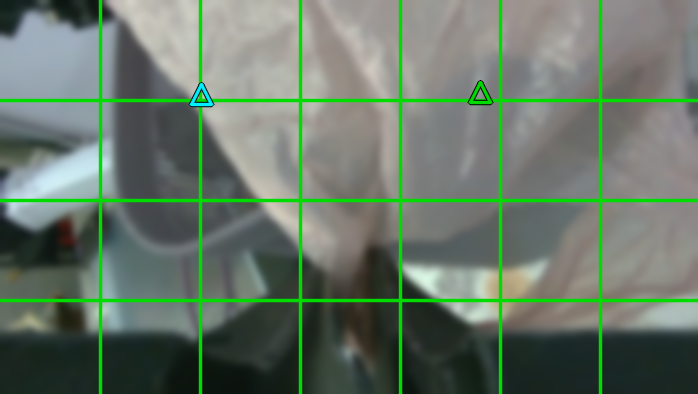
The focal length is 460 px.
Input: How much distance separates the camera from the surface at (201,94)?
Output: Roughly 13.2 cm.
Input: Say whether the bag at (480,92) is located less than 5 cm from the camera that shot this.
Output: No
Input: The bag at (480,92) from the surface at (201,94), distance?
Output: 7.8 cm
